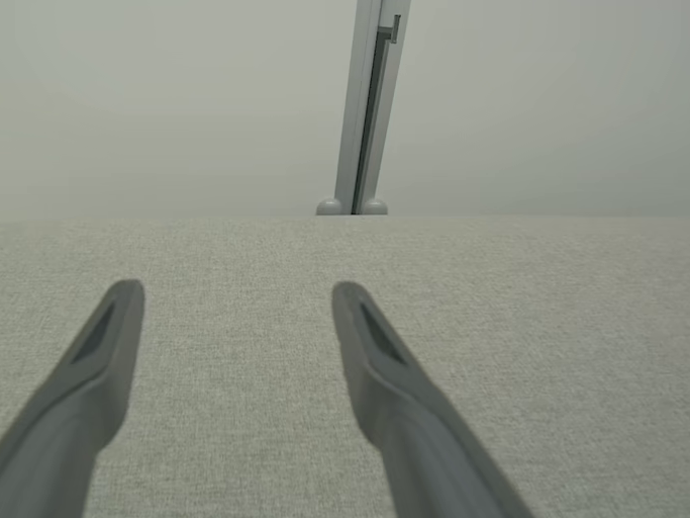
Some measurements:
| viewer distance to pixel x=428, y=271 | 0.38 m |
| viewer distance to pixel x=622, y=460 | 0.26 m |
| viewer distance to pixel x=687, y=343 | 0.34 m |
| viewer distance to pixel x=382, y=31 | 0.68 m |
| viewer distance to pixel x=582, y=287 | 0.38 m |
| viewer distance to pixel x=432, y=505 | 0.06 m |
